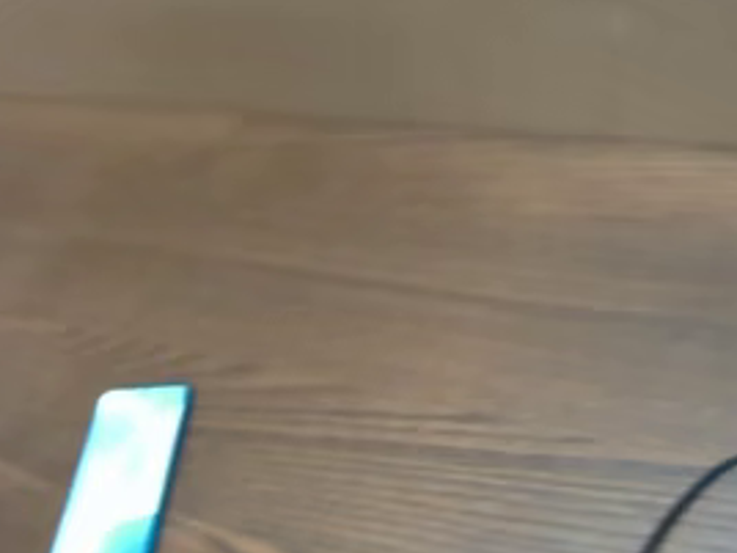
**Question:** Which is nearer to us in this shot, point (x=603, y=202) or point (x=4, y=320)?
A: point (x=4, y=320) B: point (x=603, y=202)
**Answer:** B

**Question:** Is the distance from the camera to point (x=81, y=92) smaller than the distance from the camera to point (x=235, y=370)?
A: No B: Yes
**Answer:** A

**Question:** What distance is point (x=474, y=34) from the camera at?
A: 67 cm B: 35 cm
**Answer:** A

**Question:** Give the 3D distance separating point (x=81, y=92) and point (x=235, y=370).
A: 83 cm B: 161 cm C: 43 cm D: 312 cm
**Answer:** C

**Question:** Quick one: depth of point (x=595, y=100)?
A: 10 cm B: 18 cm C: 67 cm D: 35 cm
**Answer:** C

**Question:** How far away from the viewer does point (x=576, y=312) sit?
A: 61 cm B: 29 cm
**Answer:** A

